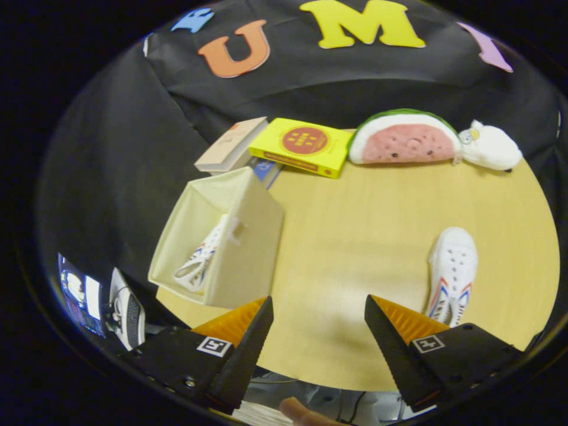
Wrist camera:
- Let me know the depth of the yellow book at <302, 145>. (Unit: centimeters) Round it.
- Somewhere near 47 centimeters.
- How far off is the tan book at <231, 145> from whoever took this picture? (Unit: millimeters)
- That's 555 millimeters.
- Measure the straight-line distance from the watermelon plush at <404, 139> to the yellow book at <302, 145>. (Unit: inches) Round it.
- The distance is about 10 inches.
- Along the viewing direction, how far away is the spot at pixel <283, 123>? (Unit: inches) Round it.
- Approximately 21 inches.
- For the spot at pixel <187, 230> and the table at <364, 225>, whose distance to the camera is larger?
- The spot at pixel <187, 230> is deeper.
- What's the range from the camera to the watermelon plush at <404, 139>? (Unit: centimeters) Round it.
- Its depth is about 33 centimeters.
